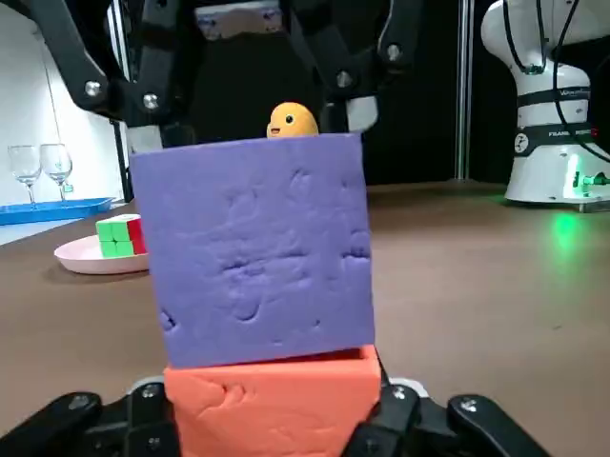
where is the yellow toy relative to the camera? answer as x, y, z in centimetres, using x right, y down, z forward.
-2.9, -24.8, 80.0

